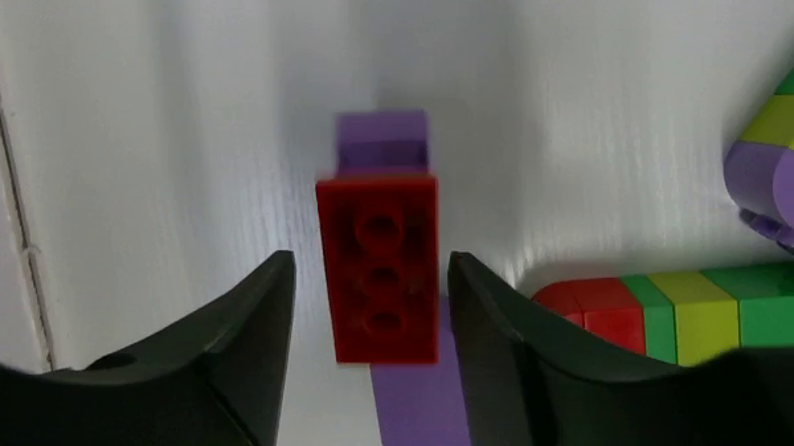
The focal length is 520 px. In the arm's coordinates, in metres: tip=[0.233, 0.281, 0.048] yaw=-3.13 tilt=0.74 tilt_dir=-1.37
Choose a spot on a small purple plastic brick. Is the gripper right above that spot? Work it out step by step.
Small purple plastic brick: at (757, 170)
Where the gripper would land: (370, 265)
Gap right in the picture ≈ 0.121 m
Gap up in the picture ≈ 0.025 m
Picture right, in the arm's axes = (cos(yaw), sin(yaw)) = (cos(-3.13), sin(-3.13)) = (-1.000, -0.012)
Picture up, in the arm's axes = (-sin(yaw), cos(yaw)) = (0.012, -1.000)
Move = gap right * picture right + gap up * picture up = 0.121 * (-1.000, -0.012) + 0.025 * (0.012, -1.000) = (-0.121, -0.026) m
Goal = tip + move = (0.233, 0.281) + (-0.121, -0.026) = (0.112, 0.255) m
Length of the move = sqrt((-0.121)^2 + (-0.026)^2) = 0.124 m
Lined up (within 0.02 m)? 0.124 >= 0.02, so no
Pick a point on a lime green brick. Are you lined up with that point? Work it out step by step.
Lime green brick: at (772, 127)
Where the gripper would land: (370, 265)
Gap right in the picture ≈ 0.126 m
Gap up in the picture ≈ 0.039 m
Picture right, in the arm's axes = (cos(yaw), sin(yaw)) = (cos(-3.13), sin(-3.13)) = (-1.000, -0.012)
Picture up, in the arm's axes = (-sin(yaw), cos(yaw)) = (0.012, -1.000)
Move = gap right * picture right + gap up * picture up = 0.126 * (-1.000, -0.012) + 0.039 * (0.012, -1.000) = (-0.126, -0.041) m
Goal = tip + move = (0.233, 0.281) + (-0.126, -0.041) = (0.107, 0.240) m
Length of the move = sqrt((-0.126)^2 + (-0.041)^2) = 0.133 m
Lined up (within 0.02 m)? 0.133 >= 0.02, so no
